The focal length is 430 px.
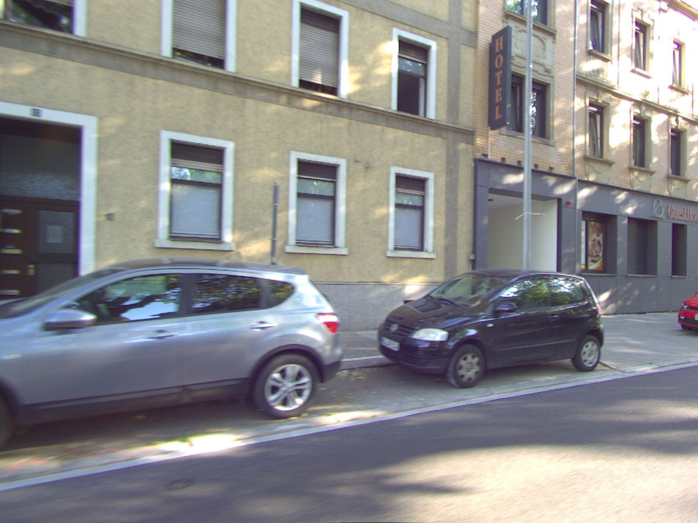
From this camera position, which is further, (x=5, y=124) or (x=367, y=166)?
(x=367, y=166)

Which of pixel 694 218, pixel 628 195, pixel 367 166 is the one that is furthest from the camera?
pixel 694 218

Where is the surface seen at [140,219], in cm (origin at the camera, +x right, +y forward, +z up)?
(-378, 812, 74)

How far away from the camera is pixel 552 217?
1310cm

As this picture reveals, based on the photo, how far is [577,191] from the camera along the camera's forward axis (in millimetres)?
13450

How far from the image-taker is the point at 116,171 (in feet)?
26.2

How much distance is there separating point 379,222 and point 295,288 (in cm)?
582

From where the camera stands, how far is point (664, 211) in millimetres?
15662

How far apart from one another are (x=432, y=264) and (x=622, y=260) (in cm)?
823

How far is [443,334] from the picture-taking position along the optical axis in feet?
18.3

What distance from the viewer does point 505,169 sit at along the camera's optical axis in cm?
1189

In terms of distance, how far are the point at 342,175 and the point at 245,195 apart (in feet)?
7.41

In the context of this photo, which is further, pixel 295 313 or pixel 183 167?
pixel 183 167

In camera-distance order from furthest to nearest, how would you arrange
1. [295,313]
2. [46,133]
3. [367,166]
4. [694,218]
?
[694,218], [367,166], [46,133], [295,313]

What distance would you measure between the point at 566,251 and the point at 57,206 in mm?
13071

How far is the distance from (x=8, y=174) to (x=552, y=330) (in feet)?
31.7

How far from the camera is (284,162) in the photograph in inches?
367

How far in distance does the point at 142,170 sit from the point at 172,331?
202 inches

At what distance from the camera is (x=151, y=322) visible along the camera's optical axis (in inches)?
157

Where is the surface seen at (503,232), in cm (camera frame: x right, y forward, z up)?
(549, 1490, 99)

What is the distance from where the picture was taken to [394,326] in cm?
603

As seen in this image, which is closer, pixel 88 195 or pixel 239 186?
pixel 88 195

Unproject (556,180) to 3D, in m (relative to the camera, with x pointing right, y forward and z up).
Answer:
(6.37, 12.82, 2.40)
